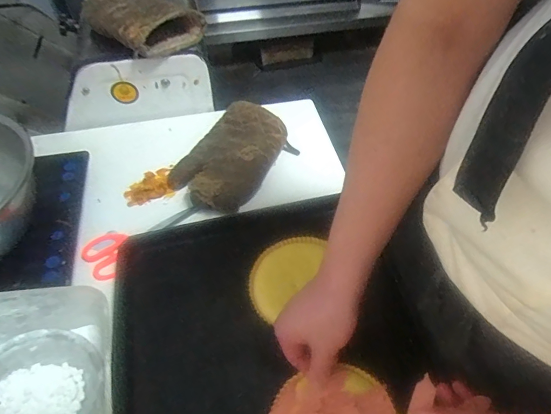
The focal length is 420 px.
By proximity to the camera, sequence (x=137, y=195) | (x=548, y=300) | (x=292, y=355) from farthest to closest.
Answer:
(x=137, y=195) > (x=292, y=355) > (x=548, y=300)

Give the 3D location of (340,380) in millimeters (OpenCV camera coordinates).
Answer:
(79, 209, 497)

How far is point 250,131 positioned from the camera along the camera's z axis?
0.76 m

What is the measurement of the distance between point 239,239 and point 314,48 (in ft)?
7.33

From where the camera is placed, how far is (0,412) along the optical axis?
47.9 cm

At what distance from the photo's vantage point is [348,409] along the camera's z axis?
1.558ft

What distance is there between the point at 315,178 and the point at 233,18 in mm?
1676

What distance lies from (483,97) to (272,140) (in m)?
0.49

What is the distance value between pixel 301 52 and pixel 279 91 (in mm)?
275

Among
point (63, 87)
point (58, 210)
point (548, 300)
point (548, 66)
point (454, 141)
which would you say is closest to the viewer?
point (548, 66)

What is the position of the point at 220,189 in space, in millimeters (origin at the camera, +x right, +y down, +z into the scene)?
(-89, -29, 693)

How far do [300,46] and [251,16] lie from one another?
14.71 inches

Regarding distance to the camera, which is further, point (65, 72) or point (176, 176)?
point (65, 72)

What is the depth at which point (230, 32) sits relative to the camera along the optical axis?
2.30 meters

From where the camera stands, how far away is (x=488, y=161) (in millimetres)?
216

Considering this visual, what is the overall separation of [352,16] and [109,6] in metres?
2.00

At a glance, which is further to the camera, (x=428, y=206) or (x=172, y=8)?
(x=172, y=8)

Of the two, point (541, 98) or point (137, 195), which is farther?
point (137, 195)

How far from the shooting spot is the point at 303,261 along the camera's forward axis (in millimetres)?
614

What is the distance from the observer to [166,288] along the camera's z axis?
2.061 ft

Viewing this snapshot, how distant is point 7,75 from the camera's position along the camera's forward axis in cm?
96.8

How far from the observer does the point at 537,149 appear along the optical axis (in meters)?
0.20

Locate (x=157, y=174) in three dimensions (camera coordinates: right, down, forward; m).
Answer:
(-0.210, -0.058, 0.764)
